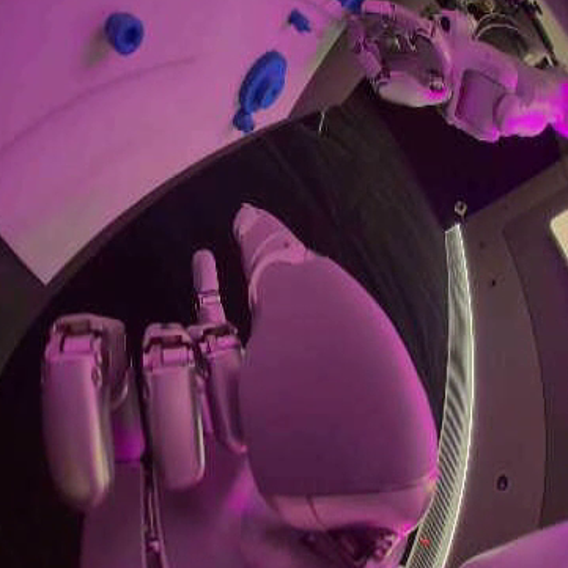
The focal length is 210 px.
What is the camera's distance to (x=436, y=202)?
2.097 m

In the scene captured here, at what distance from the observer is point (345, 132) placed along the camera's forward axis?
1.310 meters

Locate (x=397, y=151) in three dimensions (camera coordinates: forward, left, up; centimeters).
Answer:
(188.4, -116.8, 108.3)

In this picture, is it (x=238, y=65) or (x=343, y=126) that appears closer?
(x=238, y=65)

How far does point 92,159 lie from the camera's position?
0.091m

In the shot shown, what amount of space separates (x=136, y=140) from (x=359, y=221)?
111.2 centimetres

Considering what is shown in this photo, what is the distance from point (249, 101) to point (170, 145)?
90mm

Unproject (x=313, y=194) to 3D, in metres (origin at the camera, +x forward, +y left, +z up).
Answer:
(0.926, -0.137, 0.322)

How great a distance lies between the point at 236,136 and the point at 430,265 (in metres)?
1.847

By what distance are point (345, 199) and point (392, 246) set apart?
0.426 metres

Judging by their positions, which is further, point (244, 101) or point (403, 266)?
point (403, 266)

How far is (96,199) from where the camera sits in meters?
0.116

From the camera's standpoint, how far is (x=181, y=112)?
140 millimetres

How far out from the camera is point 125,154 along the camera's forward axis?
11.7cm

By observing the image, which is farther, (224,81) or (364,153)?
(364,153)

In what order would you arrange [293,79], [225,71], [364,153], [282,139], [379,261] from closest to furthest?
[225,71], [293,79], [282,139], [379,261], [364,153]

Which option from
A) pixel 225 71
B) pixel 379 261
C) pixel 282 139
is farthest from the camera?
pixel 379 261

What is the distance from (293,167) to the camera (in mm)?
895

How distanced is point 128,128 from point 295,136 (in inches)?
40.05

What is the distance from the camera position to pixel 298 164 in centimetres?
92.1

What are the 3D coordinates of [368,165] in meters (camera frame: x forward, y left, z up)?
(1.361, -0.600, 0.661)

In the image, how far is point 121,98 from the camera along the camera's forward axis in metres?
0.083

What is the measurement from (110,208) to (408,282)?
4.806ft
